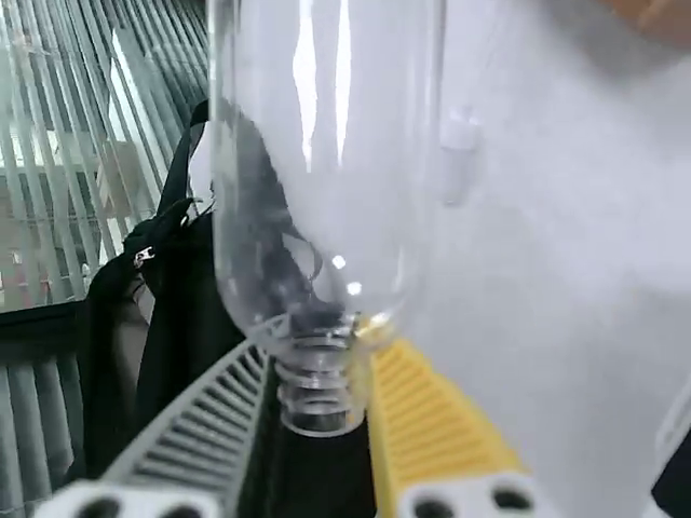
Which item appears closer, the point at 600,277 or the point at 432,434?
the point at 432,434

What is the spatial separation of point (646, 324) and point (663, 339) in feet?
0.04

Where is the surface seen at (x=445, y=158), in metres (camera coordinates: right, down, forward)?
(0.069, -0.061, 0.311)

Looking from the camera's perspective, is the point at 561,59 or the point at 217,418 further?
the point at 561,59

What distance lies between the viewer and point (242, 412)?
9.6 cm

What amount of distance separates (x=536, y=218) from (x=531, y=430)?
0.12m

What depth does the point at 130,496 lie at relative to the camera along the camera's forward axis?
0.07m

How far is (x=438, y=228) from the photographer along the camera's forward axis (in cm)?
32.4

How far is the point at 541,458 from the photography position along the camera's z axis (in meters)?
0.28

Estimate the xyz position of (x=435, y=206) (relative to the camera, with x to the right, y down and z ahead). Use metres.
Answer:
(0.065, -0.031, 0.321)

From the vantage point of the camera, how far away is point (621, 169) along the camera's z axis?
0.781ft

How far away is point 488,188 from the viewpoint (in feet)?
0.97

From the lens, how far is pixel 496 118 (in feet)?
0.94

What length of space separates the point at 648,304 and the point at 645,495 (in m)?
0.10

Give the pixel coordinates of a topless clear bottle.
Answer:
(325, 162)

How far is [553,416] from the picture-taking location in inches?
10.77

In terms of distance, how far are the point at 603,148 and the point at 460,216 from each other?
9.0 centimetres
